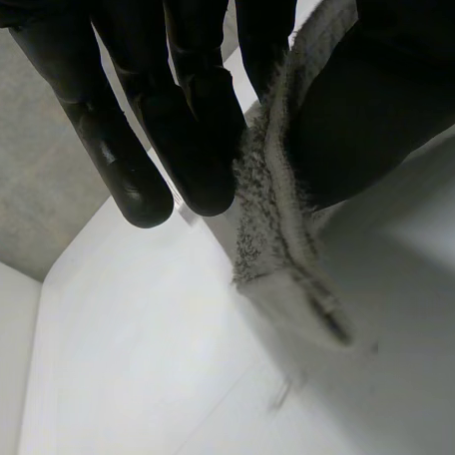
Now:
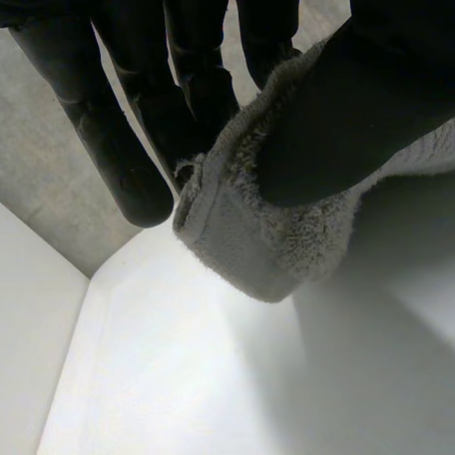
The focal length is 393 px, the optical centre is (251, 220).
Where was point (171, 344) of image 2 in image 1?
[124, 324]
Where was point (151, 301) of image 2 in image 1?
[102, 290]
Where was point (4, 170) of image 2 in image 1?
out of view
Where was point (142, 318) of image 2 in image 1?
[96, 307]
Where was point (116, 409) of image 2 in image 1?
[85, 391]
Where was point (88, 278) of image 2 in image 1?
[40, 282]
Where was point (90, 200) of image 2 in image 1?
[24, 206]
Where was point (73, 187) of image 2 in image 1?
[4, 196]
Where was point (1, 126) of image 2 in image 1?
out of view
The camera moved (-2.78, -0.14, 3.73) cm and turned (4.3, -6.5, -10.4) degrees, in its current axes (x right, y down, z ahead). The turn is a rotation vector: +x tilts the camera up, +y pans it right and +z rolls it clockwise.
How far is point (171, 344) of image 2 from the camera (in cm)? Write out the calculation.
In image 1: (124, 324)
Lens distortion: small
Without the rotation = (124, 324) rotated by (-4.3, 6.5, 10.4) degrees = (151, 332)
Parallax in x = 151 - 171 = -20 px
Pixels from centre = 151 - 251 = -100 px
Depth = (focal length · move right - pixels from centre · move ahead) / parallax = (393 · (-2.78) - (-100) · 3.73) / (-20) = (-1092.54 - (-373)) / (-20) = -719.54 / (-20) = 36.0 cm
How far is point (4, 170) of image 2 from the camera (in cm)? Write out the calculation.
In image 1: out of view, so can't triangulate
Depth ≈ 60.8 cm
